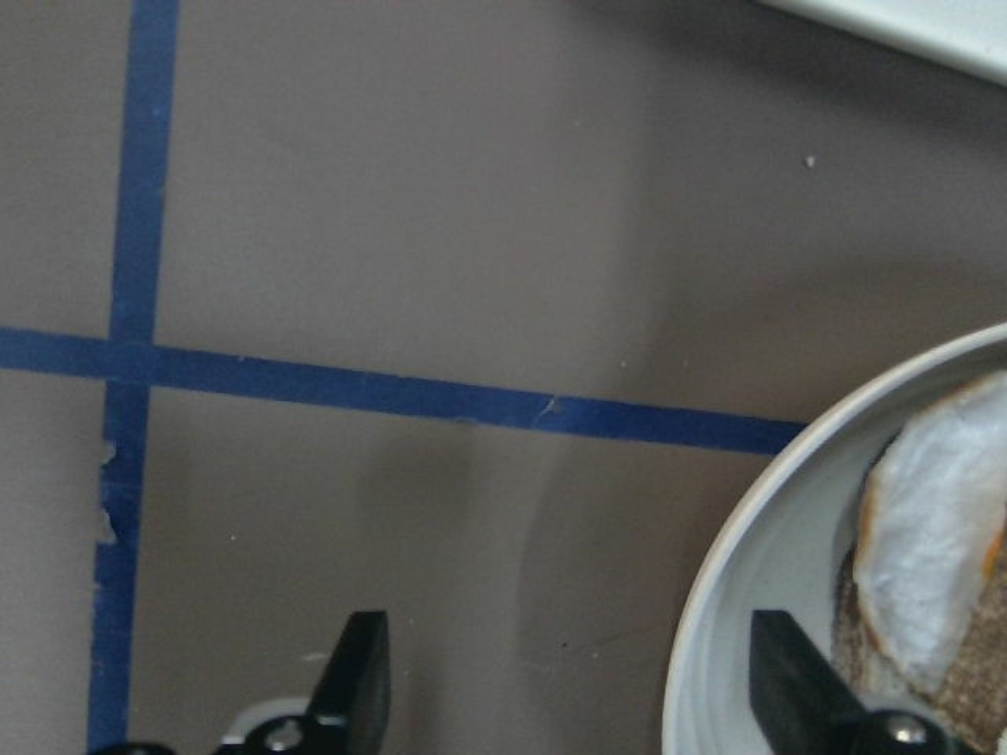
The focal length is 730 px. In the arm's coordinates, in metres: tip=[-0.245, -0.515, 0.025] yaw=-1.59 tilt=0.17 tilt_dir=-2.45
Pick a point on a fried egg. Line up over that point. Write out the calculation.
Fried egg: at (935, 491)
Going straight down, the gripper lands at: (541, 571)
Error right in the picture ≈ 0.089 m
Error up in the picture ≈ 0.028 m
Picture right, in the arm's axes = (cos(yaw), sin(yaw)) = (cos(-1.59), sin(-1.59)) = (-0.019, -1.000)
Picture up, in the arm's axes = (-sin(yaw), cos(yaw)) = (1.000, -0.019)
Move = error right × picture right + error up × picture up = 0.089 × (-0.019, -1.000) + 0.028 × (1.000, -0.019) = (0.026, -0.090) m
New position = tip + move = (-0.245, -0.515) + (0.026, -0.090) = (-0.219, -0.605) m
Length of the move = √(0.026² + (-0.090)²) = 0.094 m
Lined up already (within 0.02 m)? 0.094 ≥ 0.02, so no
